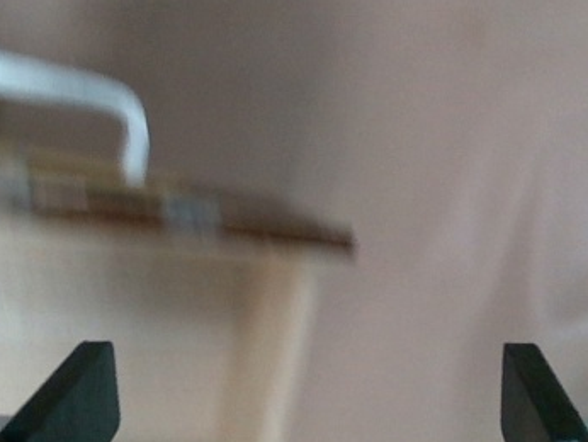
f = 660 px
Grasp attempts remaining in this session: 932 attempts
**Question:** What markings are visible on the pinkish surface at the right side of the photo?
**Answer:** Faint, pale streaks

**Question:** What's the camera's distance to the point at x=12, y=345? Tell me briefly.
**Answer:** 39.8 cm or so.

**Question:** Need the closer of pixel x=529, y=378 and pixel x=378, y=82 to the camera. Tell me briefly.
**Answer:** Pixel x=529, y=378 is nearer the lens.

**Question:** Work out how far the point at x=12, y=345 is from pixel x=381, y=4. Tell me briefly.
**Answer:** Just about 31.8 cm.

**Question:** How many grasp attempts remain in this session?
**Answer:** 932 attempts

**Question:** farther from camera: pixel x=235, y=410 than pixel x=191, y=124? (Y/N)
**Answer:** Y

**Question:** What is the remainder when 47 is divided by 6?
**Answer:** 5

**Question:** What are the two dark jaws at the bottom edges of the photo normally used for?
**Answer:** Gripping objects

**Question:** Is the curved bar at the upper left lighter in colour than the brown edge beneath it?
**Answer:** Yes, the curved bar is lighter than the brown edge.

